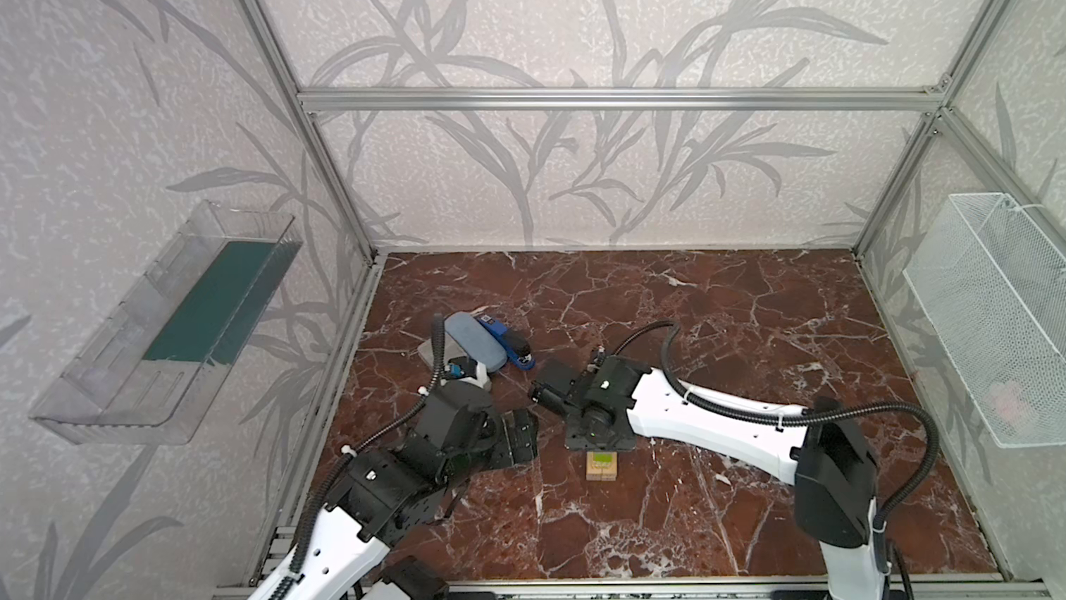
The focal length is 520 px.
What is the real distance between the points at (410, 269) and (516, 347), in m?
0.380
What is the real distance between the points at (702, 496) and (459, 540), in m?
0.404
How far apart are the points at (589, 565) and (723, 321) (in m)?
0.556
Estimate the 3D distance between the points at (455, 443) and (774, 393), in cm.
67.2
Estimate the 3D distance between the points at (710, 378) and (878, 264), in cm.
54.7
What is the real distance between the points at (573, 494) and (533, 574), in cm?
13.5
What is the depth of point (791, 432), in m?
0.491
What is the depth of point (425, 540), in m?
0.835
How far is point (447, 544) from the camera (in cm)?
82.5
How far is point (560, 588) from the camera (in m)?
0.784
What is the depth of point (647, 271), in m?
1.203
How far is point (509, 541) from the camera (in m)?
0.827
